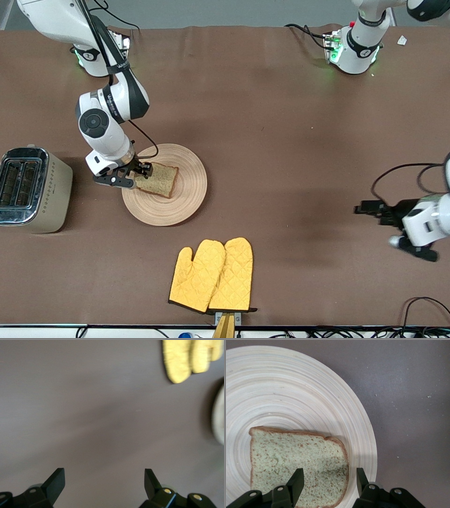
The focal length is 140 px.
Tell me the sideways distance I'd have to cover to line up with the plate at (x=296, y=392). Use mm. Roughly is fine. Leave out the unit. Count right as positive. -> -46
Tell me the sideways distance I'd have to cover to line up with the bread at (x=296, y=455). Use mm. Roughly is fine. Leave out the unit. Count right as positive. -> -46
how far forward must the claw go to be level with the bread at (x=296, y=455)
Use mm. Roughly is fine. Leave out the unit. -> 20
